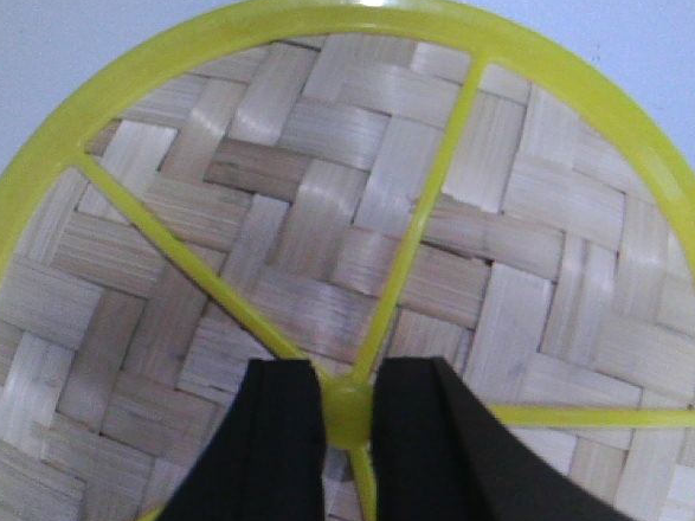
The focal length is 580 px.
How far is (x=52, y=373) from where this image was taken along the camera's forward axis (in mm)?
148

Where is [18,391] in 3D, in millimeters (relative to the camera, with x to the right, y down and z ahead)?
(-84, 33, 150)

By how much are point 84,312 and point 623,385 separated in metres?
0.136

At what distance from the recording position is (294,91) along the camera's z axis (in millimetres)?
166

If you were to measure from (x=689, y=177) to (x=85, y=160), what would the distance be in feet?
0.554

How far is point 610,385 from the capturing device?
0.146m

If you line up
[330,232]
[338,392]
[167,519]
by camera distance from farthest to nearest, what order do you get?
[330,232] > [338,392] > [167,519]

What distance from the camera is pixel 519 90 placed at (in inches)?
6.66

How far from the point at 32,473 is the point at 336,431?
79 mm

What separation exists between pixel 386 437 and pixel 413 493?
13mm

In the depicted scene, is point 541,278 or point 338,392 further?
point 541,278

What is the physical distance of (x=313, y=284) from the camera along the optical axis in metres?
0.147

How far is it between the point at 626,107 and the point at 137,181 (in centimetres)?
14.1

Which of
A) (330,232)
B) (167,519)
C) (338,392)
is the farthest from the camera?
(330,232)

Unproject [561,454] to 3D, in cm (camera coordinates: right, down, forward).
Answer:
(5.1, 4.6, 14.3)

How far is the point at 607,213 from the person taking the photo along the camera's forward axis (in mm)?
159

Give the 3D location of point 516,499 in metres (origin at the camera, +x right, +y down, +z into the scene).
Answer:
(0.021, 0.029, 0.073)

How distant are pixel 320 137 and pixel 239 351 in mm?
61

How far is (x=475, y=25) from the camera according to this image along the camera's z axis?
0.173 metres

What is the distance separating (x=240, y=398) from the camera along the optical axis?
98 mm

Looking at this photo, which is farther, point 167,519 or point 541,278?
point 541,278

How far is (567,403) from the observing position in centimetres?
14.4

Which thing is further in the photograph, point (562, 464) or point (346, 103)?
point (346, 103)
